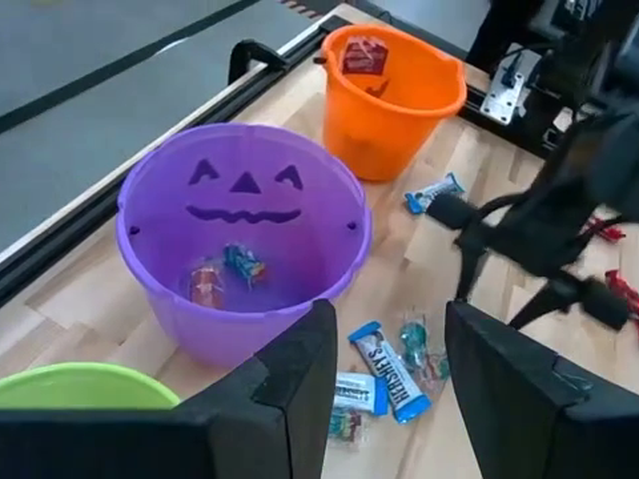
[request] What's the depth of the spot at pixel 211,296 in this frame?
[reply] That's 39.3 cm.
[request] How far into the scene is the spot at pixel 360,433, counting from the camera?
[reply] Depth: 35.2 cm.
[request] Could you estimate how far the spot at pixel 406,157 is from the camera?
[reply] I'd estimate 50.8 cm.
[request] Tell me which of the spot at pixel 587,338 and the spot at pixel 211,367 is more distant from the lens.
[reply] The spot at pixel 587,338 is deeper.
